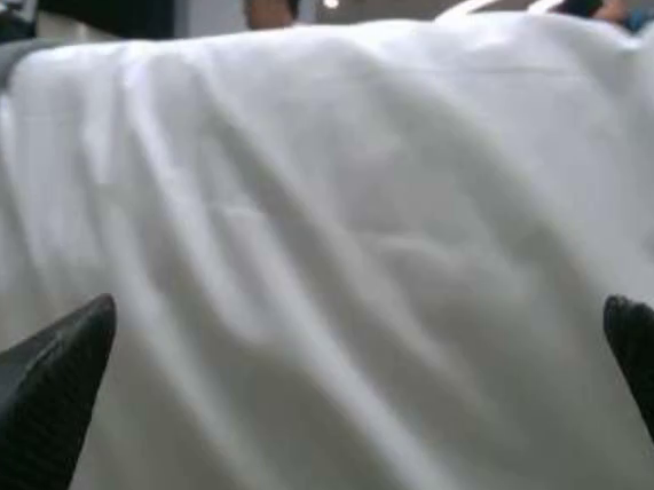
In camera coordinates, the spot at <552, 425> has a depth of 15.7 centimetres.
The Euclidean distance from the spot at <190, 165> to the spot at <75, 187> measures 6.9 centimetres.
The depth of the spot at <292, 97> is 21.4 centimetres.
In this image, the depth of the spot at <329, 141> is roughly 20.5 centimetres.
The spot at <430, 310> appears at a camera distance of 17.4 centimetres.
